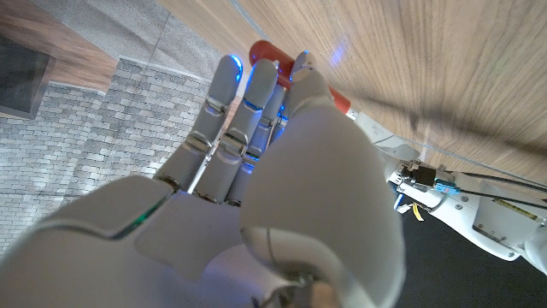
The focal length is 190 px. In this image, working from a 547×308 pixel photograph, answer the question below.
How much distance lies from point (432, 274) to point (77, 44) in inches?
75.24

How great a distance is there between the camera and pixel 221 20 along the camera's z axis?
0.35 metres

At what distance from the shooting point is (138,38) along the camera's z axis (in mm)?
440

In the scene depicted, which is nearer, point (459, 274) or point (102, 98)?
point (102, 98)

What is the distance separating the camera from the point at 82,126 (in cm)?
43.6

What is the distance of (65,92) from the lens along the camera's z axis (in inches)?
15.40

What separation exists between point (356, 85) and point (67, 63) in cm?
56.1

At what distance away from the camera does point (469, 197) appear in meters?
0.27

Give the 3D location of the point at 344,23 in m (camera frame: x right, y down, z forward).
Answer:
(0.083, -0.138, 0.210)

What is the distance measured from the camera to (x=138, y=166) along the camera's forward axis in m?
0.56

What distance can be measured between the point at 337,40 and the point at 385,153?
0.662 feet

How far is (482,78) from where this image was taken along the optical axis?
0.622 ft

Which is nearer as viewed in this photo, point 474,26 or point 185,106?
point 474,26

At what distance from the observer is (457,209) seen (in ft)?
0.90

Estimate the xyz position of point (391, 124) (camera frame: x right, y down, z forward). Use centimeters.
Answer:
(27.2, -7.0, 42.2)

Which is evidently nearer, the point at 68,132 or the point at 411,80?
the point at 411,80

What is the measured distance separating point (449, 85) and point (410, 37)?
0.278 feet
